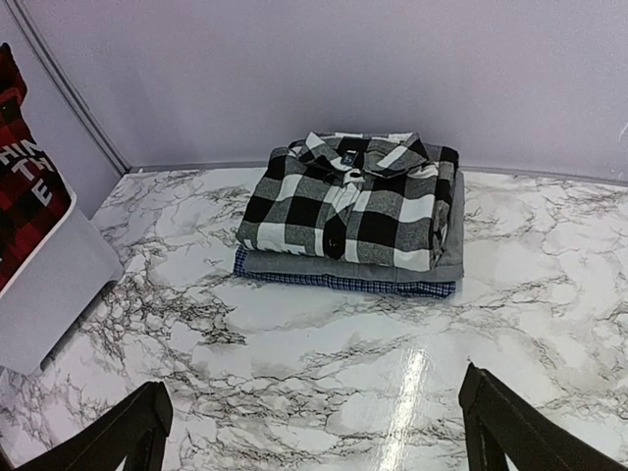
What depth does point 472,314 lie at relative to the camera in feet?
1.112

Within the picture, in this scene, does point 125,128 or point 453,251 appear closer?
point 453,251

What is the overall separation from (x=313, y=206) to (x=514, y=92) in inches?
12.44

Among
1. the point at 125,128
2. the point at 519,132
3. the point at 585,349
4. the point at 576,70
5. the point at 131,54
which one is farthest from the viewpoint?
the point at 125,128

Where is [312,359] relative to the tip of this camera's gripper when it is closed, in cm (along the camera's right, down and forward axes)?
(0.7, 9.0, 26.9)

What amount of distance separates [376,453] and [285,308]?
0.678ft

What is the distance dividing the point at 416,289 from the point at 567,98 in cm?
33.7

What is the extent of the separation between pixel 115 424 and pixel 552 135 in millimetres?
553

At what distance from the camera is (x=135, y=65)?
54.3cm

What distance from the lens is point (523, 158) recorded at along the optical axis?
1.443 ft

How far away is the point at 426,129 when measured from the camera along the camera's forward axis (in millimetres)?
470

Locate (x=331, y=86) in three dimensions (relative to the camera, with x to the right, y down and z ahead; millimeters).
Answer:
(38, -216, 471)

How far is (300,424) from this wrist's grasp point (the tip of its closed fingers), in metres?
0.268

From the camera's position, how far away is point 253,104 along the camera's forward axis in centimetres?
54.2

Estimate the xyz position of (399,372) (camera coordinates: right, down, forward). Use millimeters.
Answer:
(99, 146, 325)

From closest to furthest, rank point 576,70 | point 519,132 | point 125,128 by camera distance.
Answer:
point 576,70 < point 519,132 < point 125,128

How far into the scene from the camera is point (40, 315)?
0.419m

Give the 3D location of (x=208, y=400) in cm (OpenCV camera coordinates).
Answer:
(-11.6, 20.0, 35.9)

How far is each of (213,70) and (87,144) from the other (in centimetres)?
48.1

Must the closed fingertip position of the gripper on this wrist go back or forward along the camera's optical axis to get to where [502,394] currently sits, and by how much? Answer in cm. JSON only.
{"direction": "back", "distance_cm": 2.1}

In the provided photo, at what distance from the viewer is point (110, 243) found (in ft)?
2.034

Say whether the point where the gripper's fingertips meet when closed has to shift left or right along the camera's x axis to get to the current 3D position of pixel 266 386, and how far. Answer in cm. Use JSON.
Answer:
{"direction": "left", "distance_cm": 4.6}

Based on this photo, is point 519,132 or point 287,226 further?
point 519,132

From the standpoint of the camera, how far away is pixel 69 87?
639mm

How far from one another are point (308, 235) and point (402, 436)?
0.756ft

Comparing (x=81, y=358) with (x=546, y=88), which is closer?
(x=546, y=88)

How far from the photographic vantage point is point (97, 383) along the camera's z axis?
412 mm
